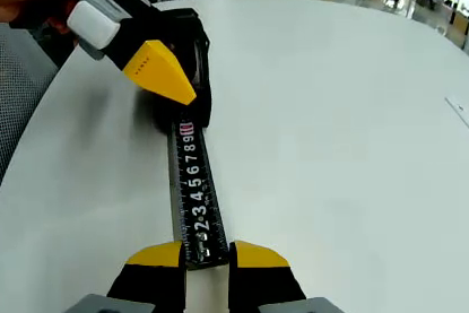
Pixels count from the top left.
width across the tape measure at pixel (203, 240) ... 2 cm
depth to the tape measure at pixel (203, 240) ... 11 cm
